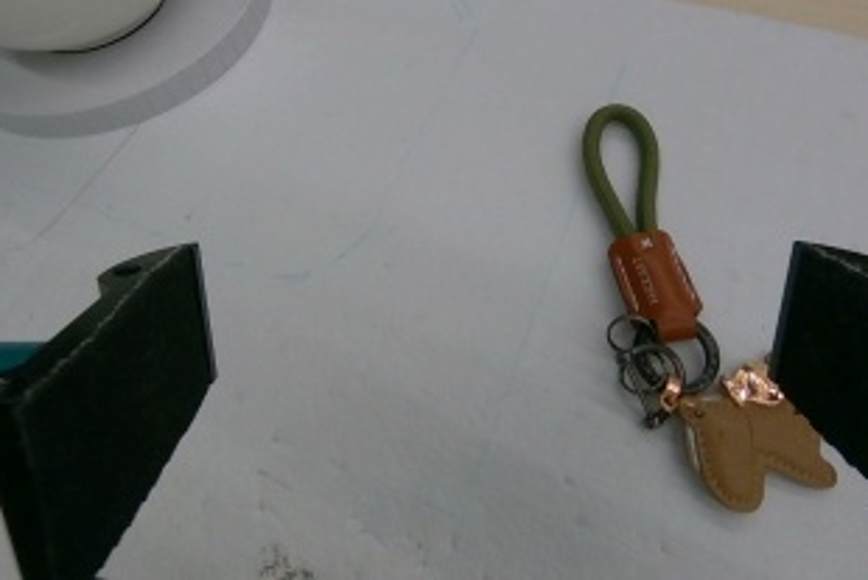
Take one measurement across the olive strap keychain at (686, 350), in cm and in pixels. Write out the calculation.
True span ≈ 13.0 cm
Endpoints: (582, 157), (764, 492)
Span in the image = √((764 − 582)² + (492 − 157)²) = 381 px
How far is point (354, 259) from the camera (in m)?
0.236
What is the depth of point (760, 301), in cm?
21.2
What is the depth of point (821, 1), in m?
0.308
